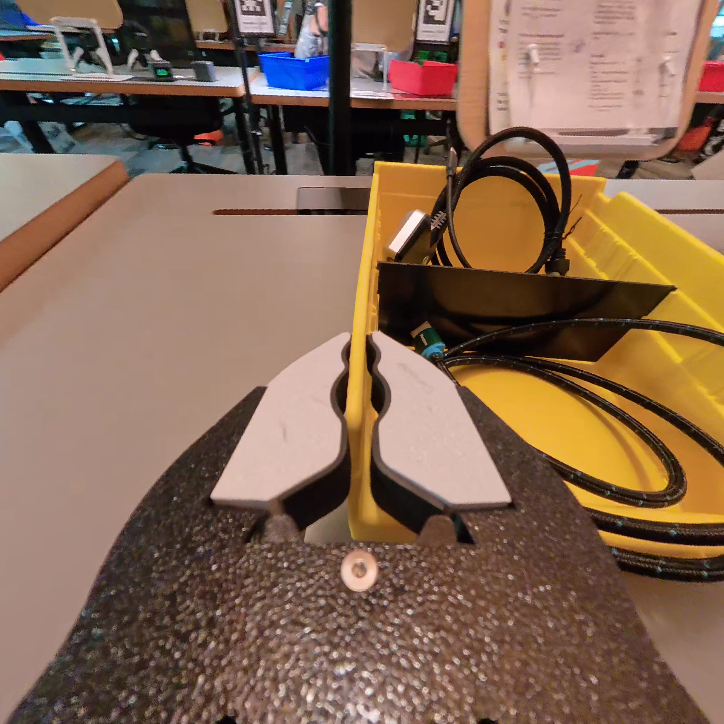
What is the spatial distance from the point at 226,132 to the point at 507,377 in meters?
4.542

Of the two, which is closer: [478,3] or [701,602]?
[701,602]

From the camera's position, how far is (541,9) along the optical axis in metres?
0.335

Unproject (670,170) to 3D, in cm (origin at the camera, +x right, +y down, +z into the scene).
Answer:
(344.0, -213.7, 338.6)

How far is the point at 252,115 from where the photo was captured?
50.19 inches

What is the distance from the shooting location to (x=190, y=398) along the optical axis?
218 mm

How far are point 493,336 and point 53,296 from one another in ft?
1.292

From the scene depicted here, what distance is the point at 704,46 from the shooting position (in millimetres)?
389

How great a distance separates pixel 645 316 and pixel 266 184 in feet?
1.793

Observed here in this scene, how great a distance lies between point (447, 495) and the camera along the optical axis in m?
0.064

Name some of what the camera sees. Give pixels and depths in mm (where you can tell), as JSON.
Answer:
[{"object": "braided black HDMI cable", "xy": [667, 497]}, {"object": "yellow bin", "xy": [509, 415]}, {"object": "silver switch box", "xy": [407, 239], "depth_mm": 227}, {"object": "black divider", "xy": [509, 298], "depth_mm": 208}, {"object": "beige table", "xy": [176, 313], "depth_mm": 280}, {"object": "coiled black cable", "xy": [509, 196]}]

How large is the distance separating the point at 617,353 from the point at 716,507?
0.108m

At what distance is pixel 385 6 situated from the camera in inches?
45.57

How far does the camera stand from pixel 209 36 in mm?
2808

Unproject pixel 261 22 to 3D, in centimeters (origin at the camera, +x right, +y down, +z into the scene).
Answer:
(-59.3, -201.0, 180.0)

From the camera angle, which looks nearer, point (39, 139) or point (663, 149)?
point (663, 149)

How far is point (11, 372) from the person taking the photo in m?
0.225

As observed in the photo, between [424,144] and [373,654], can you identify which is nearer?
[373,654]
